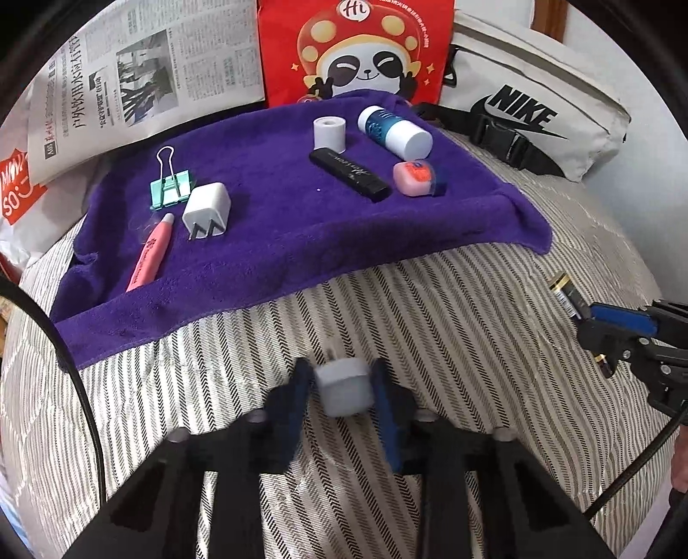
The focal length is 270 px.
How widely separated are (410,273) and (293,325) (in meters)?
0.07

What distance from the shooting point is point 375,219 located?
125mm

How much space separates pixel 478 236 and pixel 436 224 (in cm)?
5.0

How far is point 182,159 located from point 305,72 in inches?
6.31

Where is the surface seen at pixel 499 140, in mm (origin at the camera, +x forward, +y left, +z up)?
(231, -191, 188)

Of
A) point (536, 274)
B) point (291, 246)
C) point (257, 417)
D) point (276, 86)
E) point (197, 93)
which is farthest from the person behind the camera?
point (276, 86)

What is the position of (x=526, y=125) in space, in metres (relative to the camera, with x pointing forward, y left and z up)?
(0.224, -0.246, 0.226)

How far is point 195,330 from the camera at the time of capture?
13.3 cm

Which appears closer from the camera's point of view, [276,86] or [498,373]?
[498,373]

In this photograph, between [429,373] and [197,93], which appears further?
[197,93]

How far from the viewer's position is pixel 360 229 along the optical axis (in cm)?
12.3

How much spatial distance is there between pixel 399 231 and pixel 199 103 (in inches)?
9.75

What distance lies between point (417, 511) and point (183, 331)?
155 millimetres

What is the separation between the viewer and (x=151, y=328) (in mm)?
119

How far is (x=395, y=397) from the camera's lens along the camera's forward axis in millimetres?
88

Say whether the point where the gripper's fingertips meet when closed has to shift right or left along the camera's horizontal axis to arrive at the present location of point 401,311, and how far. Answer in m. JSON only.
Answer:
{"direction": "right", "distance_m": 0.034}

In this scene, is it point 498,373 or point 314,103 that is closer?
point 498,373

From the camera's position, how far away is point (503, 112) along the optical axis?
230 millimetres

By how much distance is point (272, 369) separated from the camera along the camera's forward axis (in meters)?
0.12

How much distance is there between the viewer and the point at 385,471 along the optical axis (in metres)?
0.10

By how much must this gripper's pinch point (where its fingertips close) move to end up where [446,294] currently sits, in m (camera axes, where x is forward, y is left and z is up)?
(0.016, -0.064, 0.037)

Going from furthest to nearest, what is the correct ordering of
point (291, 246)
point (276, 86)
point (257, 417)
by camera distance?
point (276, 86), point (291, 246), point (257, 417)

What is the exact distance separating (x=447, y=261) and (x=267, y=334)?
4.63 inches

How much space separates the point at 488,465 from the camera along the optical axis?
0.188 feet

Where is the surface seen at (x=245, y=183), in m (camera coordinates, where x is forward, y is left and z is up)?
(0.194, 0.077, 0.094)

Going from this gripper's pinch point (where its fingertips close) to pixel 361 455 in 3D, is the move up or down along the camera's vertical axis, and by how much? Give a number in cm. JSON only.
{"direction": "down", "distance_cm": 3.7}

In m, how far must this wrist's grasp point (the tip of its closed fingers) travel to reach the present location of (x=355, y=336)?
0.02
